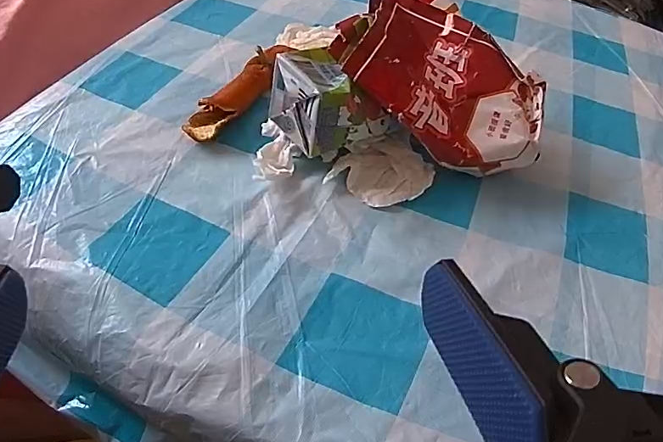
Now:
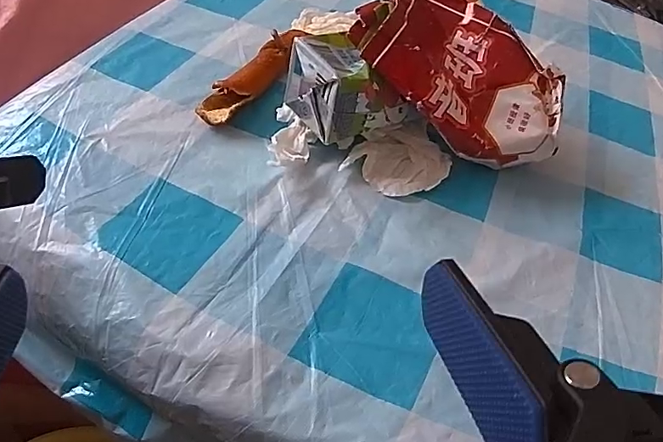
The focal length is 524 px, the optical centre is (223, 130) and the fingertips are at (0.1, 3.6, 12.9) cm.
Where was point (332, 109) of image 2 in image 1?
[315, 122]
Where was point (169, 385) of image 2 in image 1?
[160, 396]
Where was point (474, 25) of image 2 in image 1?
[453, 35]
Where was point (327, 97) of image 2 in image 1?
[309, 111]
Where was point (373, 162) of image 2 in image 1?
[357, 174]
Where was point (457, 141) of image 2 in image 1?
[440, 150]
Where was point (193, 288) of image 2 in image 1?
[182, 301]
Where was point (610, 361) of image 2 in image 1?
[598, 362]
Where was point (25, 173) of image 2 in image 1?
[0, 181]
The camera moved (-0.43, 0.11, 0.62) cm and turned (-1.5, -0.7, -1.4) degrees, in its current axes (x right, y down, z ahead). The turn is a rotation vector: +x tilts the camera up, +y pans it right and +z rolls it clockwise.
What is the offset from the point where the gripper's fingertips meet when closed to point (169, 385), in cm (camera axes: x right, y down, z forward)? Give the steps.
Match in image 1: (160, 396)
Lens distortion: too large to triangulate
Depth by eye ≈ 19.2 cm
Right of the camera ≈ -2.2 cm
Down from the camera ≈ 10.3 cm
From the fingertips = (right, down, depth) − fingertips = (-2.2, 10.3, 19.2) − (0.1, 3.6, 12.9) = (-2.3, 6.7, 6.3) cm
If I closed now, would that point be between the fingertips? no
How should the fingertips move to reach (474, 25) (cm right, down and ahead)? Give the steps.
Match in image 1: (453, 35)
Lens distortion: too large to triangulate
Depth by eye ≈ 26.3 cm
Right of the camera ≈ 13.9 cm
Down from the camera ≈ -5.8 cm
From the fingertips = (right, down, depth) − fingertips = (13.9, -5.8, 26.3) − (0.1, 3.6, 12.9) = (13.8, -9.4, 13.4) cm
If I closed now, would that point be between the fingertips? no
